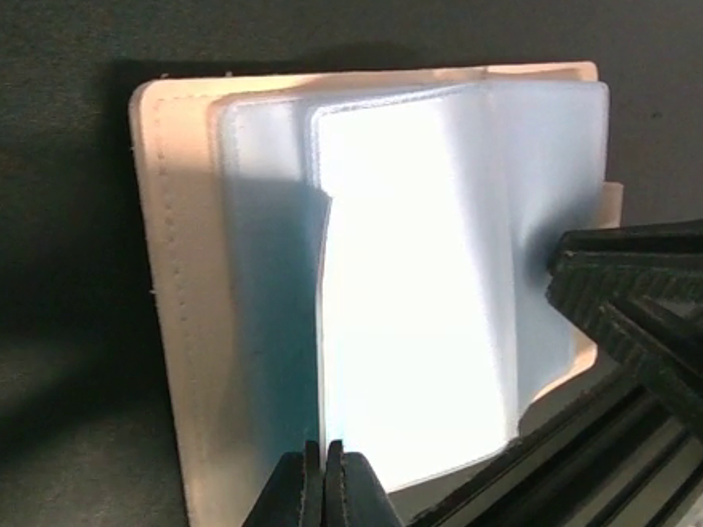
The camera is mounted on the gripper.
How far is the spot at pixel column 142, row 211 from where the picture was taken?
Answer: 11 cm
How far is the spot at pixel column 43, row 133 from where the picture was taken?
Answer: 10 cm
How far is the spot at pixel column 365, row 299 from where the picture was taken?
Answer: 14 cm
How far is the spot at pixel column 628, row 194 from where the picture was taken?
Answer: 24 cm
